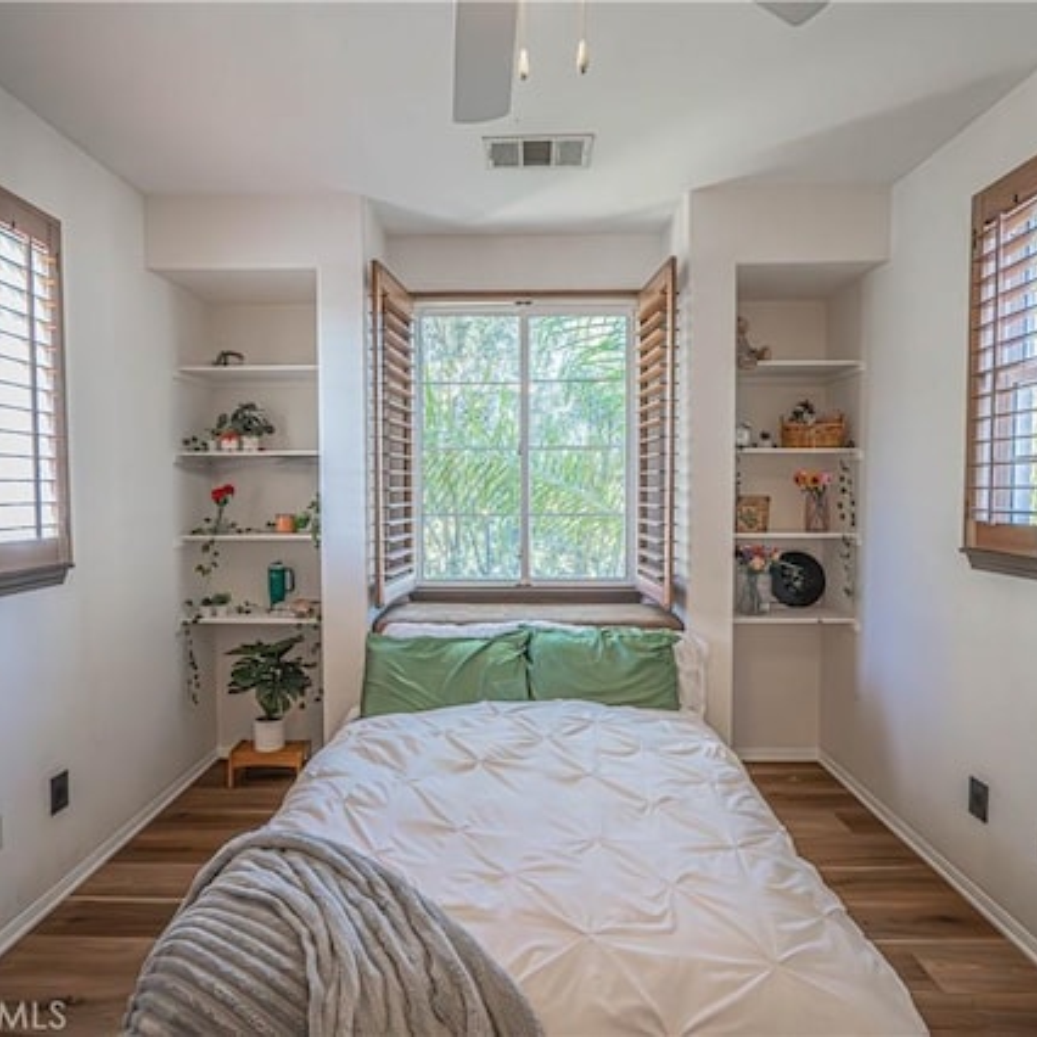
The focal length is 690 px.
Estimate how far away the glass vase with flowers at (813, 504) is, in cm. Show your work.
Opposite edges: (812, 470), (812, 532)
Actual size ~ 30.3 cm
Size in pixels = 532 - 470 = 62 px
Distance from the camera = focal length * actual size / size in pixels = 690 * 30.3 / 62 = 337.2 cm
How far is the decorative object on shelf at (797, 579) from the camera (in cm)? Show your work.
Opposite edges: (797, 550), (797, 608)
Actual size ~ 28.0 cm
Size in pixels = 608 - 550 = 58 px
Distance from the camera = focal length * actual size / size in pixels = 690 * 28.0 / 58 = 333.1 cm
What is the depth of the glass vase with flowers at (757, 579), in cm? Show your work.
Opposite edges: (754, 544), (754, 615)
Actual size ~ 33.8 cm
Size in pixels = 615 - 544 = 71 px
Distance from the camera = focal length * actual size / size in pixels = 690 * 33.8 / 71 = 328.5 cm
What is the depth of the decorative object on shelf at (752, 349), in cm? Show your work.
Opposite edges: (744, 316), (744, 367)
Actual size ~ 23.3 cm
Size in pixels = 367 - 316 = 51 px
Distance from the camera = focal length * actual size / size in pixels = 690 * 23.3 / 51 = 315.2 cm
